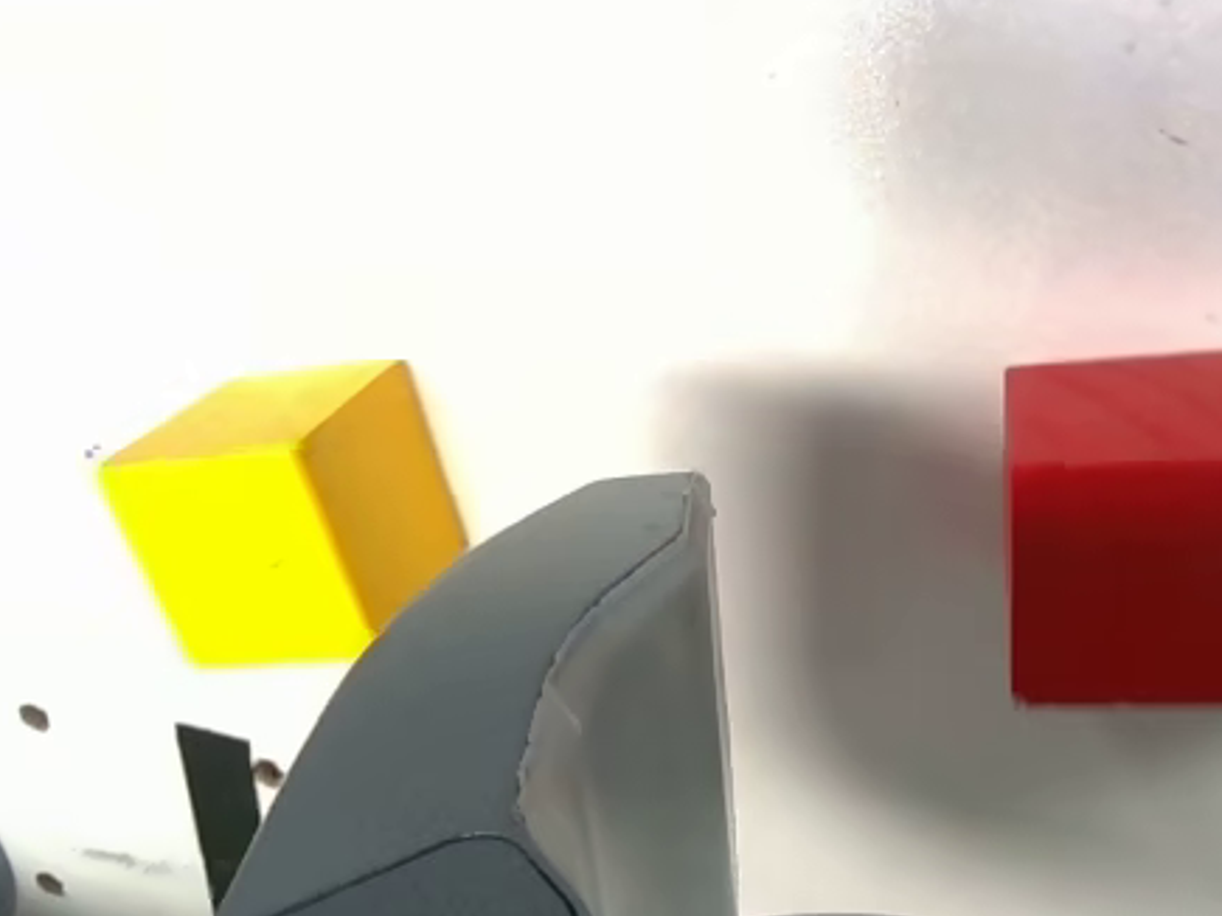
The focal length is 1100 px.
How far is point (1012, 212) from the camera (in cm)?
16.7
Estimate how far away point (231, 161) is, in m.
0.188
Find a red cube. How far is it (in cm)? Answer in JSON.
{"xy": [1164, 526], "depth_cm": 14.4}
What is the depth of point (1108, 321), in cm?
17.2
